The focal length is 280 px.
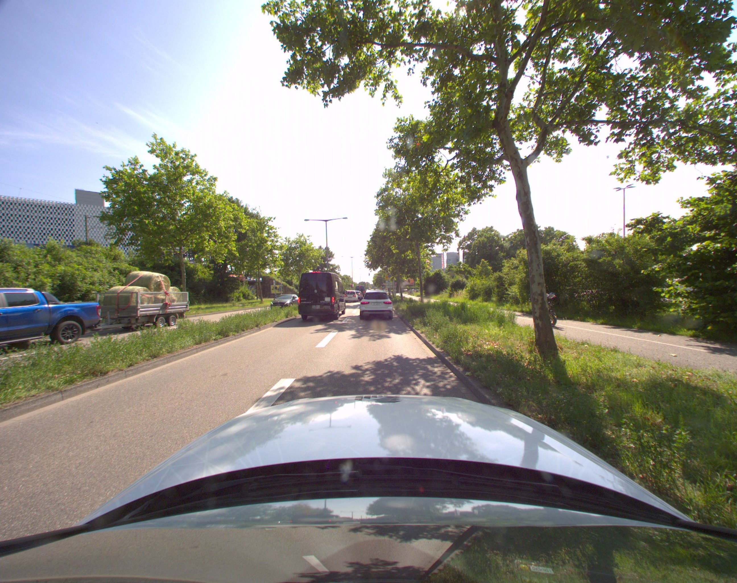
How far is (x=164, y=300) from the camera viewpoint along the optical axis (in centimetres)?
1380

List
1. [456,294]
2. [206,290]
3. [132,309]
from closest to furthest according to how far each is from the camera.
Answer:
[132,309] < [456,294] < [206,290]

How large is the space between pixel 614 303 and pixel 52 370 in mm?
18134

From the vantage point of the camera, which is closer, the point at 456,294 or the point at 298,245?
the point at 456,294

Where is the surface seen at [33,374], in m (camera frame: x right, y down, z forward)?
(-5.19, 1.27, 4.20)

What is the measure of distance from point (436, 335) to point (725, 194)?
28.3 ft

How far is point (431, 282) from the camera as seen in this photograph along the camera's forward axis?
5175 cm

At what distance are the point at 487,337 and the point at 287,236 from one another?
158ft

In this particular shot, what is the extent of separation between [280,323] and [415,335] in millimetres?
7024

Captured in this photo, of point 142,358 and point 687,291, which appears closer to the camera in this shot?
point 142,358

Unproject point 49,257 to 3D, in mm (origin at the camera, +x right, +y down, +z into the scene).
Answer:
(-30289, -2988, 25734)

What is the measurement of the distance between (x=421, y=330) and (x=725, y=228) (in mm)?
8229

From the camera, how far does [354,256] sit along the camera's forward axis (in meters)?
70.5

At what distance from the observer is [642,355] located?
5.81 m

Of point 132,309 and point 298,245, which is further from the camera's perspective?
point 298,245

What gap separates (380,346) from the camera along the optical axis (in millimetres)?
7612

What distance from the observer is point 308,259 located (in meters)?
52.2

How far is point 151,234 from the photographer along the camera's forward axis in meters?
18.5

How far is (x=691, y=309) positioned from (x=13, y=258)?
40574 millimetres

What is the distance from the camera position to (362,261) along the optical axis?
6382 centimetres

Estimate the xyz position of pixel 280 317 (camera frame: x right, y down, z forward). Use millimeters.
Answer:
(-4818, 1410, 14213)

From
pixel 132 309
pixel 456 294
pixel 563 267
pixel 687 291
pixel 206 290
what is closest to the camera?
pixel 687 291

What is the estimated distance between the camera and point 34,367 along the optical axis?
429 cm
